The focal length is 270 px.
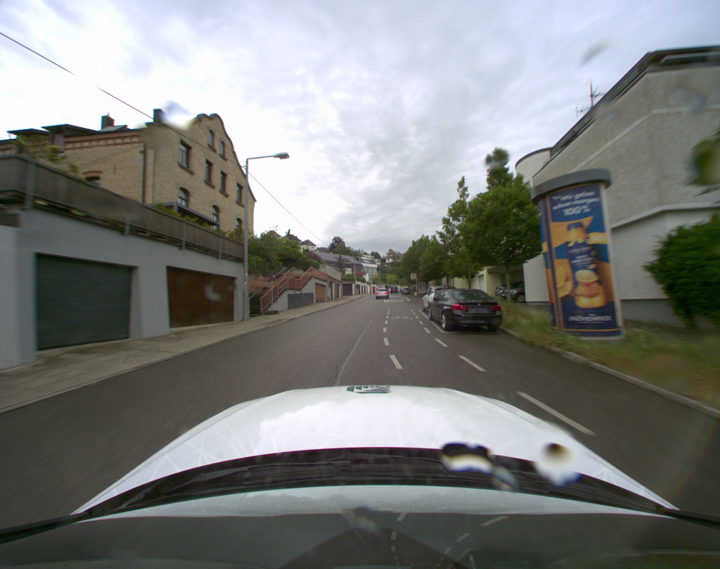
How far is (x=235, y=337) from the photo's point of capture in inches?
361

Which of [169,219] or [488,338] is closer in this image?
[488,338]

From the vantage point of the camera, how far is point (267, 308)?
1654 centimetres

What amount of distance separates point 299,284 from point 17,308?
16739 millimetres

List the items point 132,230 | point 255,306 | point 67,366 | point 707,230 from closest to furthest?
point 67,366
point 707,230
point 132,230
point 255,306

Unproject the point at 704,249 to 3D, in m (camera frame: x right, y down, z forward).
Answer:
(8.55, -0.82, 6.78)

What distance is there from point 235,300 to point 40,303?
7.75 metres

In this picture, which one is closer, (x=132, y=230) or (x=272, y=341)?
(x=272, y=341)

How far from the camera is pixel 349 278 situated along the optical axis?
176 ft

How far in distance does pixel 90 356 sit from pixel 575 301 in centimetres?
1137

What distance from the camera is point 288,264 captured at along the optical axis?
32308mm

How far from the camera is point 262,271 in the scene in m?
22.4

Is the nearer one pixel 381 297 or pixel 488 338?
pixel 488 338

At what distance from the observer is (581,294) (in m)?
6.23

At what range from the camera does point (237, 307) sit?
45.5ft

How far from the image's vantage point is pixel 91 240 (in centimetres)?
734

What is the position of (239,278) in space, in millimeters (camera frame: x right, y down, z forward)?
(-6557, -226, 14120)

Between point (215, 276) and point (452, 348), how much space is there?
11.1m

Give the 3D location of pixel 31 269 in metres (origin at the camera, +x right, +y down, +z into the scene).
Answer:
(-7.50, -0.29, 6.06)

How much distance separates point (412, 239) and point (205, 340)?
118 feet

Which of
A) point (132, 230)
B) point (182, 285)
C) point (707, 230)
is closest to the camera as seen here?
point (707, 230)

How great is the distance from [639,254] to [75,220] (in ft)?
54.8

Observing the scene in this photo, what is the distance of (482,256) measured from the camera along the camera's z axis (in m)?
11.0
